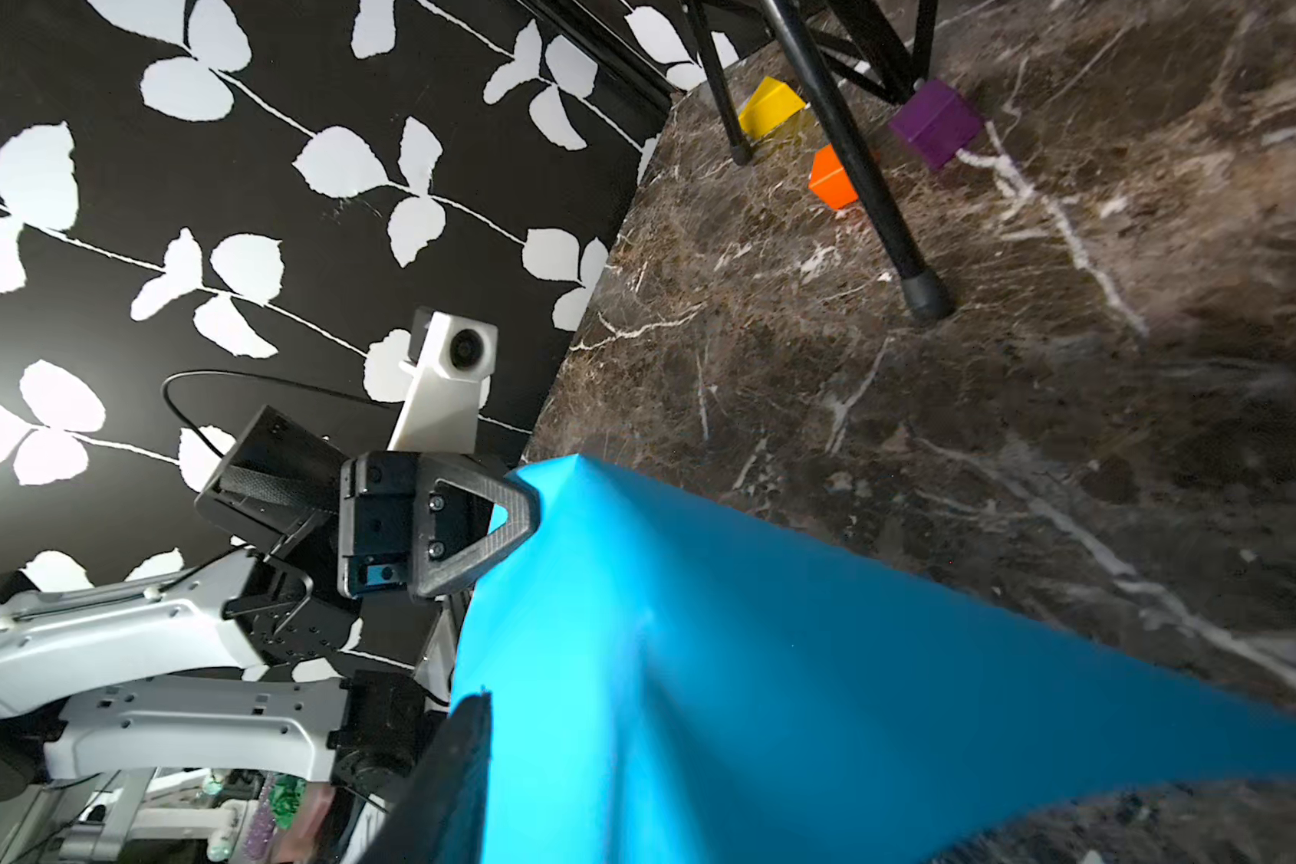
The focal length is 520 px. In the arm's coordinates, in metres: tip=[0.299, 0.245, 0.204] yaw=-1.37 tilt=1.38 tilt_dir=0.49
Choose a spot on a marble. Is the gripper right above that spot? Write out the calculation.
Marble: at (1064, 450)
Where the gripper would land: (1051, 823)
Error right in the picture ≈ 0.064 m
Error up in the picture ≈ 0.106 m
Picture right, in the arm's axes = (cos(yaw), sin(yaw)) = (cos(-1.37), sin(-1.37)) = (0.199, -0.980)
Picture up, in the arm's axes = (-sin(yaw), cos(yaw)) = (0.980, 0.199)
Move = error right × picture right + error up × picture up = 0.064 × (0.199, -0.980) + 0.106 × (0.980, 0.199) = (0.117, -0.042) m
New position = tip + move = (0.299, 0.245) + (0.117, -0.042) = (0.416, 0.203) m
Length of the move = √(0.117² + (-0.042)²) = 0.124 m
Lined up (within 0.02 m)? 0.124 ≥ 0.02, so no
